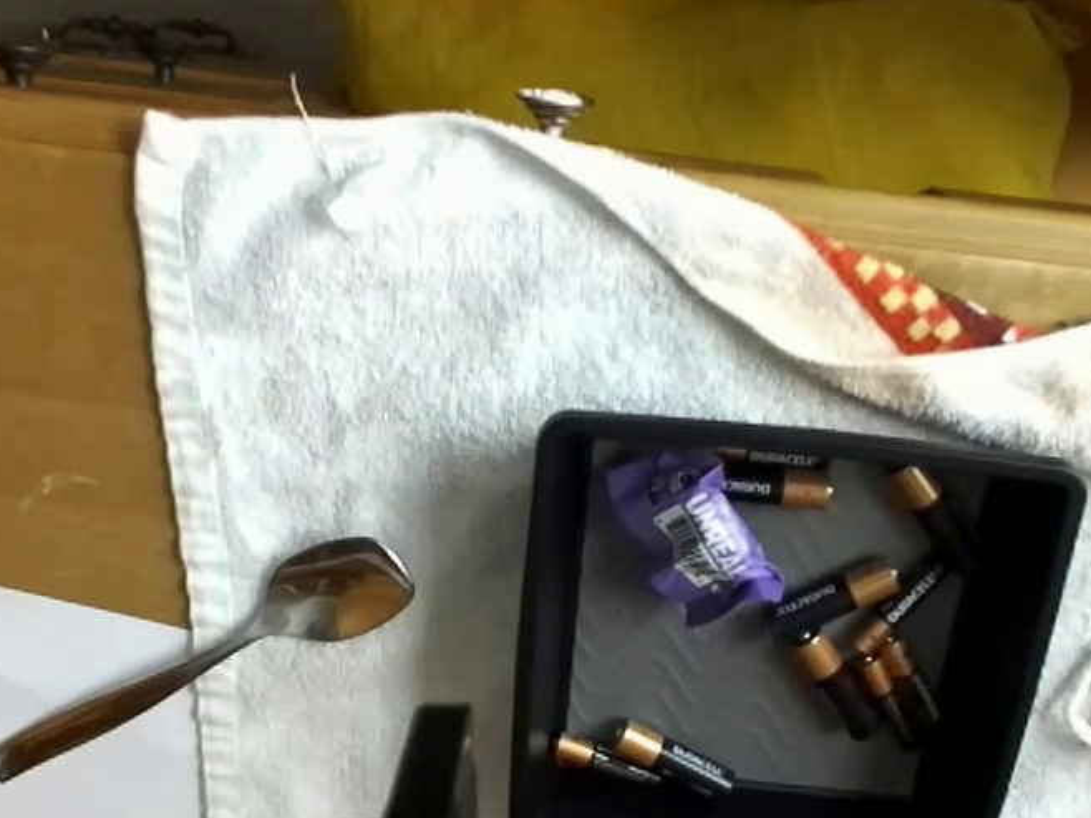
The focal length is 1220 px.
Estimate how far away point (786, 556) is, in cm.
43.6
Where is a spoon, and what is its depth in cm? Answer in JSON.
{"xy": [340, 593], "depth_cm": 44.0}
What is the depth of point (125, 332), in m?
0.423
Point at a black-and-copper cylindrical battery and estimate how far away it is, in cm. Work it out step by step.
Pixel: (642, 745)
Edge pixels: (610, 730), (730, 790)
Apparent span = sqrt((730 - 610)**2 + (790 - 730)**2) = 134 px
Real span ~ 5.2 cm
Depth = focal length * real span / apparent span = 1220 * 5.2 / 134 = 47.3 cm
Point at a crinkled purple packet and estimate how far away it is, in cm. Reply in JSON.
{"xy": [678, 518], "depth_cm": 40.0}
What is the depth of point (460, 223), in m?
0.397
